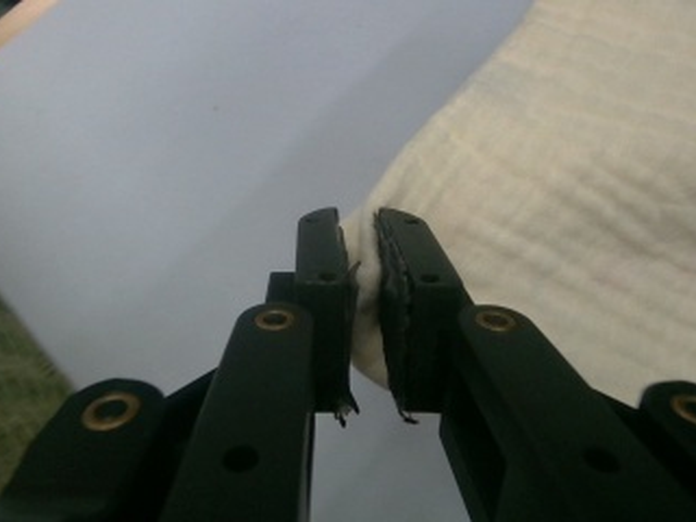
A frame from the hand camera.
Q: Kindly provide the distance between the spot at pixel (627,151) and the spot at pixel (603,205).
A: The distance is about 2.4 cm.
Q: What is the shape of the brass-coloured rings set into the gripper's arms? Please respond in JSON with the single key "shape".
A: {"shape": "round"}
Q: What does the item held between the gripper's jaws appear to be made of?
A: Woven fabric
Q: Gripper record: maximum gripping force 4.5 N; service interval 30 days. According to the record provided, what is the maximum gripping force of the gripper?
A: 4.5 N
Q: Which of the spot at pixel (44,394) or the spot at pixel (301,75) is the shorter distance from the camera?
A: That would be the spot at pixel (44,394).
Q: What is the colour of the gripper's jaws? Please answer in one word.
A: Black
